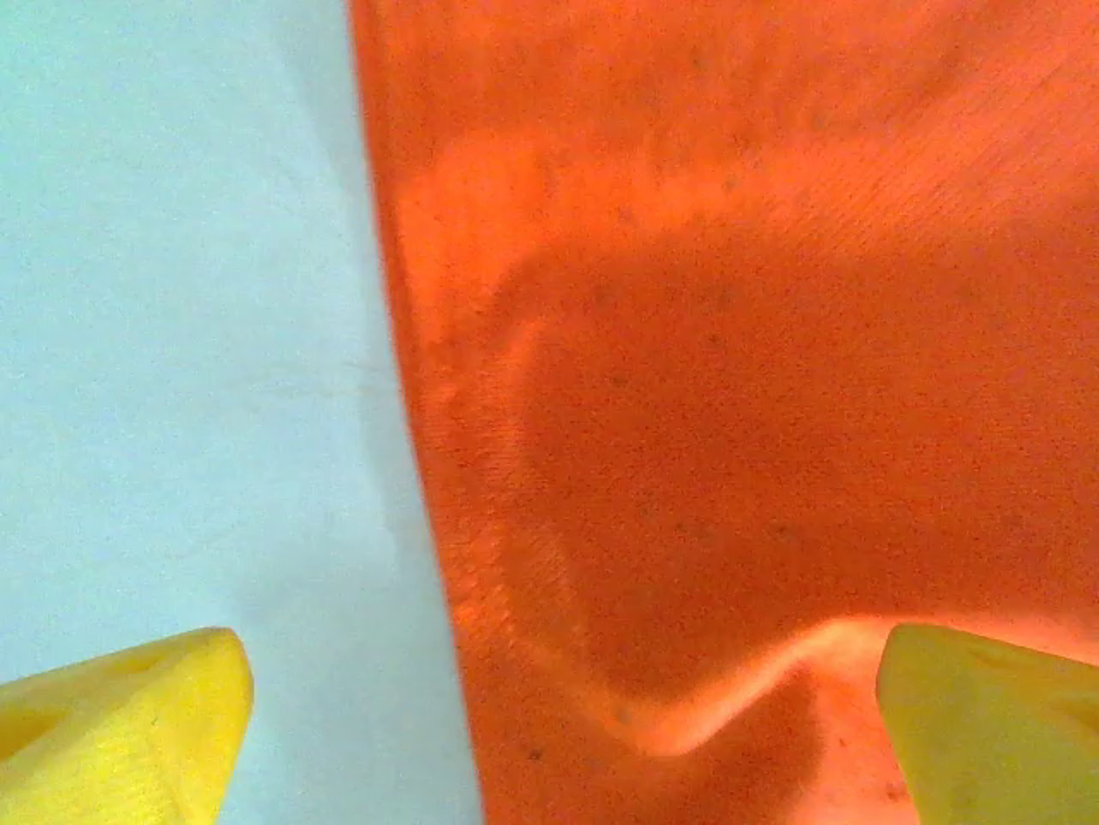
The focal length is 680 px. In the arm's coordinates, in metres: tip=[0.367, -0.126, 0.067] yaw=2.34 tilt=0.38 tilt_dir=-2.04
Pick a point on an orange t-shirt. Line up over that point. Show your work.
Orange t-shirt: at (739, 397)
Going straight down, the gripper lands at: (591, 558)
Error right in the image ≈ 0.029 m
Error up in the image ≈ 0.033 m
Image right, in the arm's axes = (cos(yaw), sin(yaw)) = (cos(2.34), sin(2.34)) = (-0.696, 0.718)
Image up, in the arm's axes = (-sin(yaw), cos(yaw)) = (-0.718, -0.696)
Move = error right × image right + error up × image up = 0.029 × (-0.696, 0.718) + 0.033 × (-0.718, -0.696) = (-0.044, -0.002) m
Target = tip + move = (0.367, -0.126) + (-0.044, -0.002) = (0.323, -0.128) m
Distance to move = √((-0.044)² + (-0.002)²) = 0.044 m
Already lined up (within 0.02 m)? 0.044 ≥ 0.02, so no
